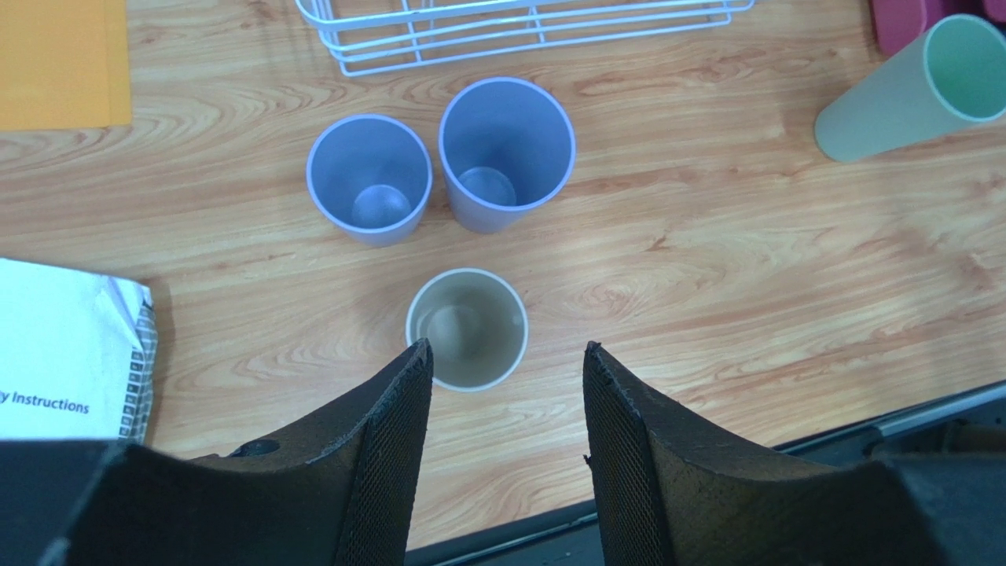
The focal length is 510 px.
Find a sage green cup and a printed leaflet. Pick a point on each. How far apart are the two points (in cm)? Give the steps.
Sage green cup: at (909, 94), depth ≈ 40.3 cm
Printed leaflet: at (65, 354), depth ≈ 36.3 cm
Gap across the image ≈ 67.0 cm
Depth gap = 40.3 - 36.3 = 4.0 cm
Distance = √(gap across the image² + depth gap²) = √(67.0² + 4.0²) = 67.1 cm
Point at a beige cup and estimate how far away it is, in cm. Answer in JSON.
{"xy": [467, 330], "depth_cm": 42.9}
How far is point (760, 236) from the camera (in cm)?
49.0
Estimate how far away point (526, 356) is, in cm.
43.8
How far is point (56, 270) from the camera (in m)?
0.368
